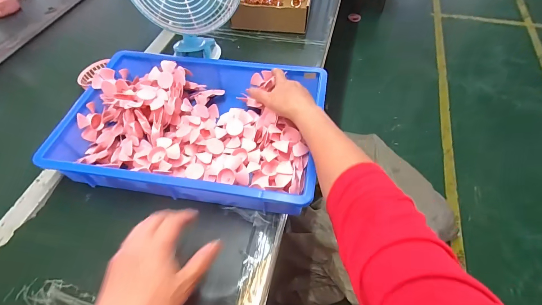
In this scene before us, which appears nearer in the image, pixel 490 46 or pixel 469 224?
pixel 469 224

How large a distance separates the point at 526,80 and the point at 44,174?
1.96 meters

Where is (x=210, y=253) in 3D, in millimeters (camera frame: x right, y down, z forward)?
(-64, 106, 303)

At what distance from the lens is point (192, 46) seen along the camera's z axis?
63.6 cm

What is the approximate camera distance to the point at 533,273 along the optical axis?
1.02 m

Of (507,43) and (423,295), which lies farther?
(507,43)

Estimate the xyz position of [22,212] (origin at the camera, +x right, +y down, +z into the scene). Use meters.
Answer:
(-0.405, 0.098, 0.467)

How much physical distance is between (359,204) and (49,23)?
0.98 meters

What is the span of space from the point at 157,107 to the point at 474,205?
4.084 ft

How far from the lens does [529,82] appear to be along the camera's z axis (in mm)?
1422

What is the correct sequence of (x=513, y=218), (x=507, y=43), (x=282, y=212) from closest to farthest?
(x=282, y=212) → (x=513, y=218) → (x=507, y=43)

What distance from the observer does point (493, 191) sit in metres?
1.12

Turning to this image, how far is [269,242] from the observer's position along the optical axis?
0.44 metres

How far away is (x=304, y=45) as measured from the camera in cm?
70.5

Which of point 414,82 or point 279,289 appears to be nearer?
point 279,289

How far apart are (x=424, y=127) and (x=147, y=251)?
1373mm

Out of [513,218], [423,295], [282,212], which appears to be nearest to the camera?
[423,295]

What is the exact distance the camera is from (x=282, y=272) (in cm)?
96.5

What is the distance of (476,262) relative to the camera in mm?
1092

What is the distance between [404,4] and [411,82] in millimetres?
801

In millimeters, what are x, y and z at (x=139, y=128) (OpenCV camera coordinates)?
(-236, -43, 512)

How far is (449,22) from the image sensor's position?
1.67 meters

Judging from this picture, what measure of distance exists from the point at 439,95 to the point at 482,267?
808 millimetres
